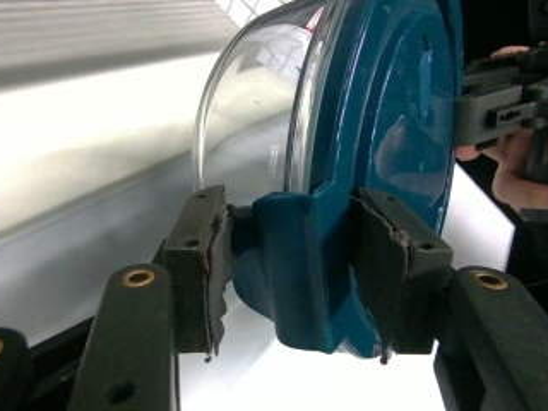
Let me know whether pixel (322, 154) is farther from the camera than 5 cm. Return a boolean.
true
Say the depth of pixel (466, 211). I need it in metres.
0.448 m
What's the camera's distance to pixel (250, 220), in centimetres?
10.2 cm
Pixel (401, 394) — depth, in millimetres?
249 mm
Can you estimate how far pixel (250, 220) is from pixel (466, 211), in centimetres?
41.7 cm
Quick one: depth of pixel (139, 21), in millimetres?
293 mm
